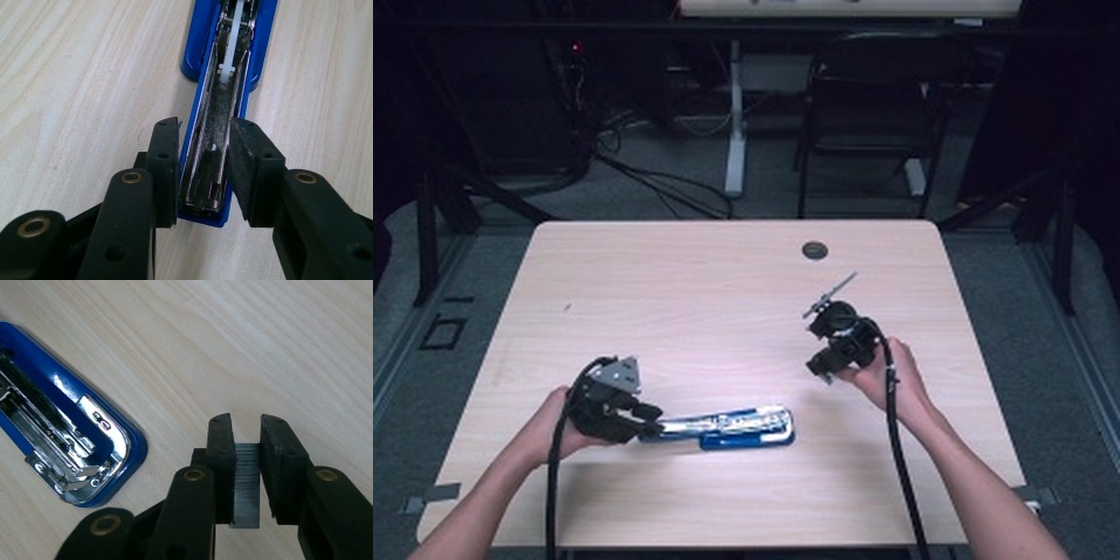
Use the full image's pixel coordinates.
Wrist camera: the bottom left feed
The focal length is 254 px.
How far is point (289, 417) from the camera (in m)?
0.156
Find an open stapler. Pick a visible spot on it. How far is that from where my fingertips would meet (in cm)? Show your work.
Where the fingertips would meet: pixel (243, 434), depth ≈ 11.2 cm
Open stapler: pixel (57, 438), depth ≈ 14.8 cm
Forward = object depth − fingertip depth = 14.8 − 11.2 = 3.6 cm
Right of the fingertips ≈ -10.6 cm
Down from the fingertips ≈ 0.4 cm
Total distance = √(forward² + right² + down²) = √(3.6² + (-10.6)² + 0.4²) = 11.2 cm
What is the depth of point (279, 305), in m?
0.165
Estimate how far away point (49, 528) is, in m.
0.157
